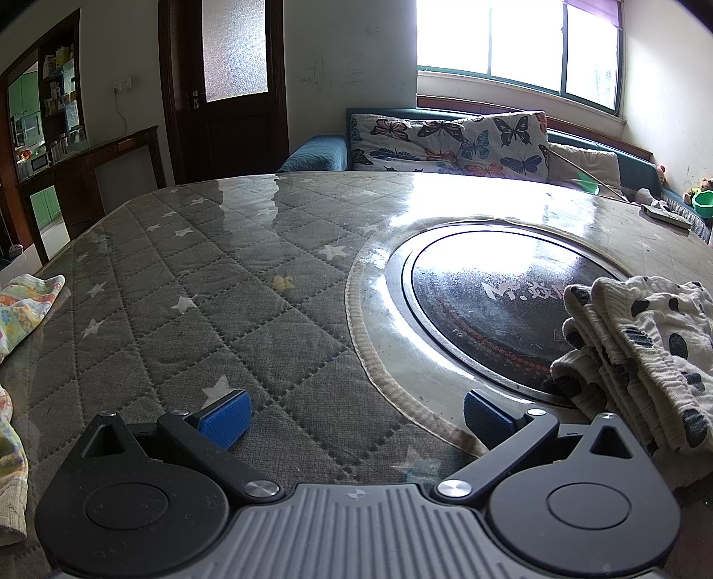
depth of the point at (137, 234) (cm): 34.9
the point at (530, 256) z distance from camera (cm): 28.9
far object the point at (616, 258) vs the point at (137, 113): point at (137, 113)
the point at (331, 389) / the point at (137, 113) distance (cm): 254.5
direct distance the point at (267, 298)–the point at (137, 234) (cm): 26.2
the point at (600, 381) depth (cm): 14.2
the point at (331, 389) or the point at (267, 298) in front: point at (331, 389)
